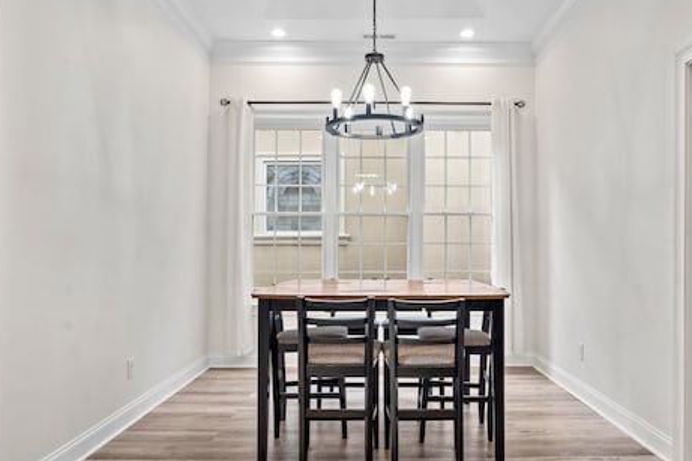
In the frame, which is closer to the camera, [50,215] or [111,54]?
[50,215]

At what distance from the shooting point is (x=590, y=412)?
4.26 meters

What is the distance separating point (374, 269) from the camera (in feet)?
20.8

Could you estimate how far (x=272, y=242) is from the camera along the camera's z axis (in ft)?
21.0

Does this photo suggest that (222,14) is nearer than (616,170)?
No

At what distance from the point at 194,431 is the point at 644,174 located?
3.10 m

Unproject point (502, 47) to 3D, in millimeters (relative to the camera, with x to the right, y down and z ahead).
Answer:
(1495, -1747, 6104)

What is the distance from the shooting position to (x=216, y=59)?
20.5 feet

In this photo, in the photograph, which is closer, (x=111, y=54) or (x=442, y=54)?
(x=111, y=54)

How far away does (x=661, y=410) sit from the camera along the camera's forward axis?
3.33 meters

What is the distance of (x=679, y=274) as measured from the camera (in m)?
3.14

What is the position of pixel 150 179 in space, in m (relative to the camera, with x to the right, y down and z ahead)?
(-1.36, -0.35, 4.58)

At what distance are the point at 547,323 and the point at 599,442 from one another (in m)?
2.12

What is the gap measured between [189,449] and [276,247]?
2.98m

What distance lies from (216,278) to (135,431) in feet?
7.47

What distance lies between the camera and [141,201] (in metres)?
4.38

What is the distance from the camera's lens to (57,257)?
3.18 m

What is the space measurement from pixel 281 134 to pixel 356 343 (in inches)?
141

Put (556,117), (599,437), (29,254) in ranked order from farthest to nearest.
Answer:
(556,117), (599,437), (29,254)

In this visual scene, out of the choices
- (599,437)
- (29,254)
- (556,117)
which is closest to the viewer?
(29,254)

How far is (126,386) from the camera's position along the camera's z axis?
161 inches

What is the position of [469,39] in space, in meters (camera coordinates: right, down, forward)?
(1.16, -1.78, 6.01)

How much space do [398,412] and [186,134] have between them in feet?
10.9
